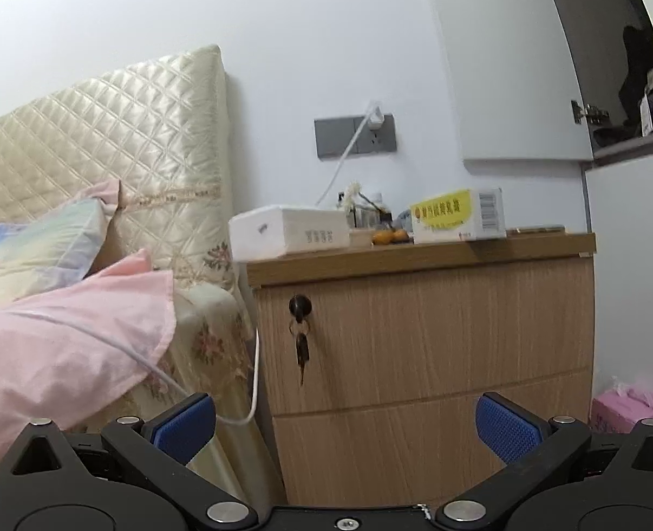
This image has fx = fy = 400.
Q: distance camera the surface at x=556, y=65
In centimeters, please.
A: Looks like 78.7 centimeters.
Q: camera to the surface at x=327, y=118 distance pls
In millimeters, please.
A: Depth: 832 millimeters.
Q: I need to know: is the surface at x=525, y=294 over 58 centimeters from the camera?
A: No.
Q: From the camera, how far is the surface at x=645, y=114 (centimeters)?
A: The surface at x=645, y=114 sits about 62.9 centimeters away.
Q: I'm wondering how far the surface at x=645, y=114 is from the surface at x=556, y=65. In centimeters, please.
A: It comes to 25.8 centimeters.
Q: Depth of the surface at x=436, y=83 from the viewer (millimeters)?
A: Around 825 millimeters.
